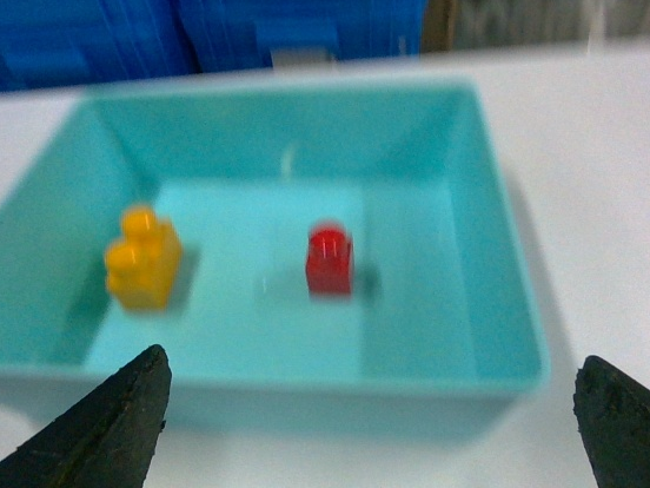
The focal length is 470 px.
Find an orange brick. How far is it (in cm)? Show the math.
Position in the image: (141, 262)
Edges: (126, 309), (156, 217)
Size in the image = sqrt((156 - 126)**2 + (309 - 217)**2) = 97 px
Actual size ~ 7.0 cm
Distance = focal length * actual size / size in the image = 470 * 7.0 / 97 = 33.9 cm
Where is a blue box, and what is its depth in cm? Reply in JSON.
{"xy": [498, 216], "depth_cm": 27.0}
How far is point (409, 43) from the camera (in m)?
0.64
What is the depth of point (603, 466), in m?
0.09
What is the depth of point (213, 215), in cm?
39.0
